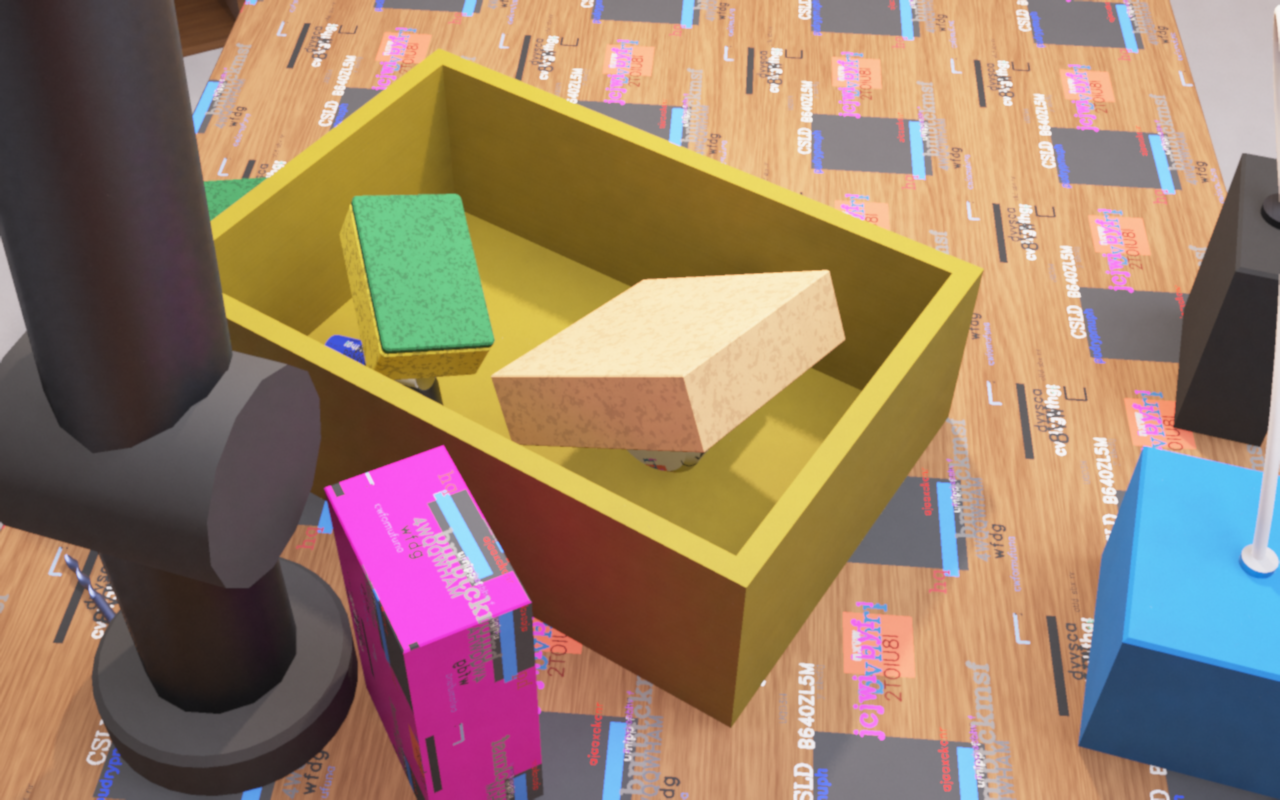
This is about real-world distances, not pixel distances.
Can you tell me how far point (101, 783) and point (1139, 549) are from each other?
0.520m

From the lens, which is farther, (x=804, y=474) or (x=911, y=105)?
(x=911, y=105)

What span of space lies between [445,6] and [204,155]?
0.824 feet

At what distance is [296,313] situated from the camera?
37.20 inches

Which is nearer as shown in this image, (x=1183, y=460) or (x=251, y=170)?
(x=1183, y=460)

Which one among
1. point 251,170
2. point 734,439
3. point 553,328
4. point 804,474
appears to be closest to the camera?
point 804,474

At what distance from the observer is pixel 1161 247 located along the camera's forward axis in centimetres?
104.0

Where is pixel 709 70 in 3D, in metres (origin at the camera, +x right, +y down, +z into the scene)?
(0.053, -0.254, 1.176)

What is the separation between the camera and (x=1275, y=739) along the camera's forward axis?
721 mm

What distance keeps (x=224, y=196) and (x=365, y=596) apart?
17.20 inches

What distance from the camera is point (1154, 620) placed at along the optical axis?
71.1 centimetres

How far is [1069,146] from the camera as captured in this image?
43.95 inches

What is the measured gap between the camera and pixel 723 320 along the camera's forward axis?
0.782 metres

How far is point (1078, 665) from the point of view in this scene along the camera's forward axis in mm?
808

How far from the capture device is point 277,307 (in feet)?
3.037

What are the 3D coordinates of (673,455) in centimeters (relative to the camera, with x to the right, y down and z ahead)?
(1.9, 3.1, 86.6)

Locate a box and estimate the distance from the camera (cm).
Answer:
(440,631), 62.2 cm

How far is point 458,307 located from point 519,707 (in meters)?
0.255
